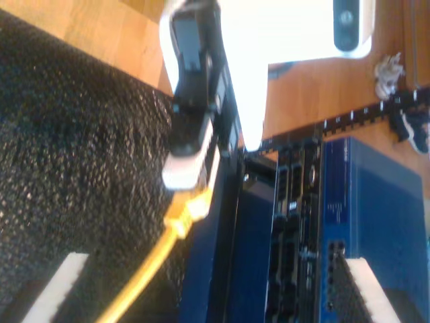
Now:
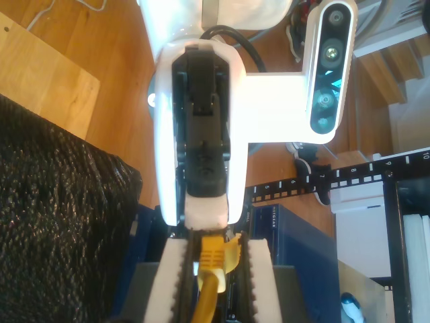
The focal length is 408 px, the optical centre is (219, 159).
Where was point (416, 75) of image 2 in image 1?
out of view
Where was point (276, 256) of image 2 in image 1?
[349, 189]
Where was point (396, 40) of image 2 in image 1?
out of view
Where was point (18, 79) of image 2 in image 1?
[90, 33]
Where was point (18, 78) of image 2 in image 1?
[90, 33]
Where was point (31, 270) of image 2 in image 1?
[114, 207]
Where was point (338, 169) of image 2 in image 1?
[418, 93]
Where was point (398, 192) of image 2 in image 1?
out of view
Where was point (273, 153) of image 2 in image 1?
[359, 98]
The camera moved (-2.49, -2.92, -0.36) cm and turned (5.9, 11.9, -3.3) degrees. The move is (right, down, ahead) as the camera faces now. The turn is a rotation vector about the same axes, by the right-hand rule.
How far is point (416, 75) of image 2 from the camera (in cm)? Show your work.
In image 1: out of view, so can't triangulate
Estimated depth ≈ 446.5 cm
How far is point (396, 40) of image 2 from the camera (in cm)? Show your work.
In image 1: out of view, so can't triangulate
Estimated depth ≈ 374.9 cm
